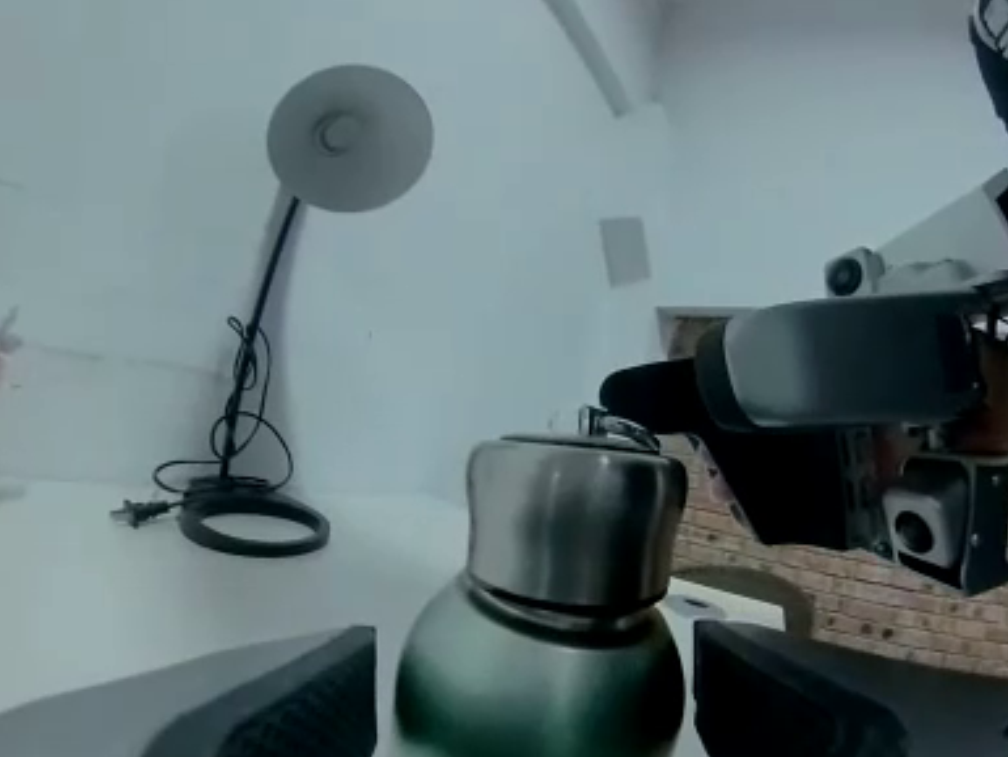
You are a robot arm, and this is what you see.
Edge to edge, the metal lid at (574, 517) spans 5 cm.
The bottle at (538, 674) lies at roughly 8 cm from the camera.
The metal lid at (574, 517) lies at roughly 8 cm from the camera.
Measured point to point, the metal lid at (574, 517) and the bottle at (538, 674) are 4 cm apart.
